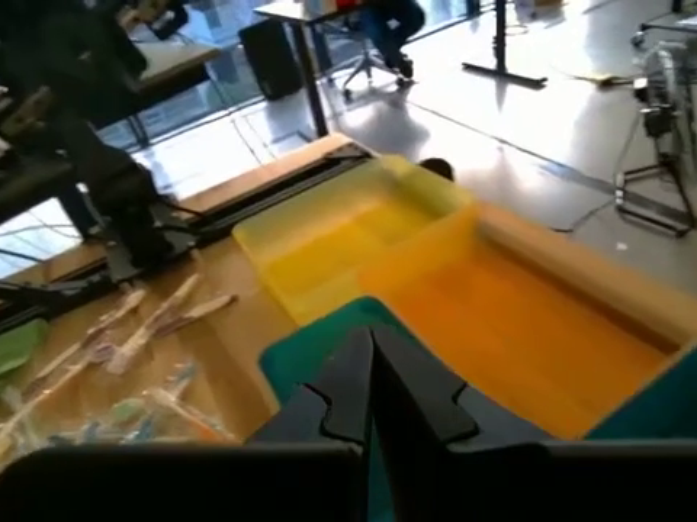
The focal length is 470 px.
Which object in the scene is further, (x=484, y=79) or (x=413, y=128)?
(x=484, y=79)

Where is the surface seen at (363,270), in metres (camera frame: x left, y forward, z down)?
(-0.015, 0.490, 0.010)

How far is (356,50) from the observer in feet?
11.735

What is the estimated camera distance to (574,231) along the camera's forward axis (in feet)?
6.091

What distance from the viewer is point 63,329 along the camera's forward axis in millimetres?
607

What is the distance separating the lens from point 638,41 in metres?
3.052

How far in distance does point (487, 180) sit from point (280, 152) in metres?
1.314

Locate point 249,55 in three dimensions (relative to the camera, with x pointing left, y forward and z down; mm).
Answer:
(716, 3341, -1475)

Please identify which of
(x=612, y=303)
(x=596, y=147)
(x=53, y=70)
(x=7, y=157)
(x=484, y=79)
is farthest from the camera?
(x=484, y=79)

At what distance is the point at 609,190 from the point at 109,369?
6.781 ft

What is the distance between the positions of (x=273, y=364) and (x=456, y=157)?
7.365ft

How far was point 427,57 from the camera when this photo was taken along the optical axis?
11.925 feet

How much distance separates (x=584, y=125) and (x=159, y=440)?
2.629 m

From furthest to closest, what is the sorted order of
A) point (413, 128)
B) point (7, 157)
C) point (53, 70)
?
point (413, 128) → point (7, 157) → point (53, 70)

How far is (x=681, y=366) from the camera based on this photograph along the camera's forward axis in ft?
1.106

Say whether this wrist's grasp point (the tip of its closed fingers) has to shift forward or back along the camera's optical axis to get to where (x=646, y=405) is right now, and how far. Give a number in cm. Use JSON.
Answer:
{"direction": "forward", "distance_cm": 22.4}

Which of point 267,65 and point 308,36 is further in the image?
point 267,65

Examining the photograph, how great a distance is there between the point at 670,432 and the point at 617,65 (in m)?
3.189

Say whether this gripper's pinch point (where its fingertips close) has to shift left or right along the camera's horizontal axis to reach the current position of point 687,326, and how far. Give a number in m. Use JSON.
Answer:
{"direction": "right", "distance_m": 0.266}

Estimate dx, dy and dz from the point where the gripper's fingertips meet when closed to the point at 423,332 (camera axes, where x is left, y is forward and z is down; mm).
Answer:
(-70, 377, 55)

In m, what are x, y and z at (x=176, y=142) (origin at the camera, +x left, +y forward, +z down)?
(1.282, 3.446, -0.880)

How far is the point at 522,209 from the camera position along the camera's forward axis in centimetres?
203.0

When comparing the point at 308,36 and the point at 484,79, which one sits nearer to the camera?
the point at 308,36

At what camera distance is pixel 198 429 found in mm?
431

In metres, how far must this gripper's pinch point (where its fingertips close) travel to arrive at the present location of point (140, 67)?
0.357

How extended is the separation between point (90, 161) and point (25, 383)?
0.905 feet

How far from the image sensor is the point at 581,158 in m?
2.246
